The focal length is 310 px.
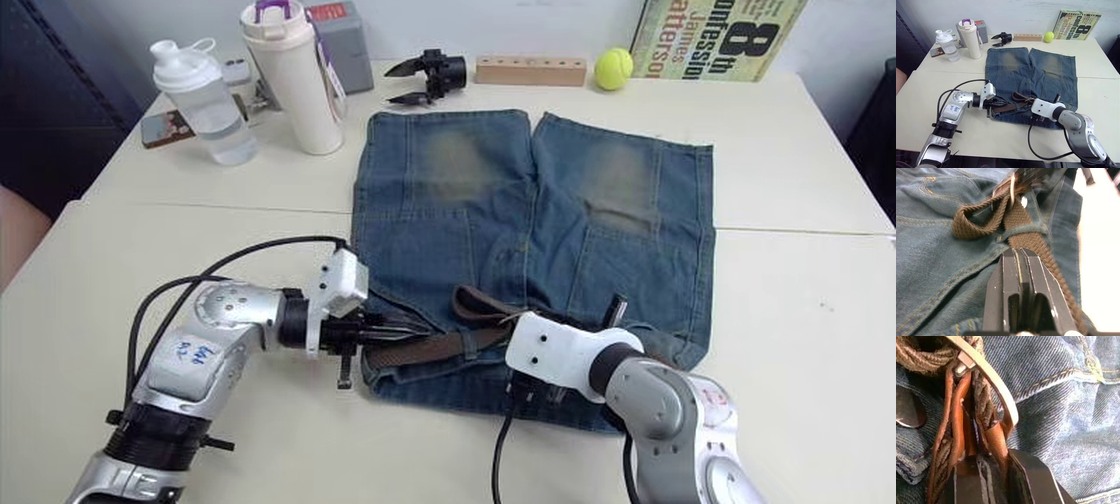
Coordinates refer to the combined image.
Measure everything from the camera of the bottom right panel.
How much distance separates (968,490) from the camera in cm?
6.8

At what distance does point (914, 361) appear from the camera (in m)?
0.09

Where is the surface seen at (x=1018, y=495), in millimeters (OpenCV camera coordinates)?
(2, 18, 72)

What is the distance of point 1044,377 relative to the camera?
0.11 meters

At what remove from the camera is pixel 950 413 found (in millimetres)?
89

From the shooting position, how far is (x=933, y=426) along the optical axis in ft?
0.32

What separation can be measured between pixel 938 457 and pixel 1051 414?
47mm

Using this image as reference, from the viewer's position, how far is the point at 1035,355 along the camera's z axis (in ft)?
0.38

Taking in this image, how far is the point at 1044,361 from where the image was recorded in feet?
0.37

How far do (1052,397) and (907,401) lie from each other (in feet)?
0.17

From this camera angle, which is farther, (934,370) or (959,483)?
(934,370)

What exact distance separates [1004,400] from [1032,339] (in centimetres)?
3.5

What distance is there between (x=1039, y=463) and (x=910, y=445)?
0.04 m

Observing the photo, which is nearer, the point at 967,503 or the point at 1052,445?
the point at 967,503

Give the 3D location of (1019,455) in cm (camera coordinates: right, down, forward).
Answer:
(0.3, 1.0, 8.5)

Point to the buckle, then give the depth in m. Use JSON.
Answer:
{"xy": [967, 364], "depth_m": 0.088}

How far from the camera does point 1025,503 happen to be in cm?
6.8
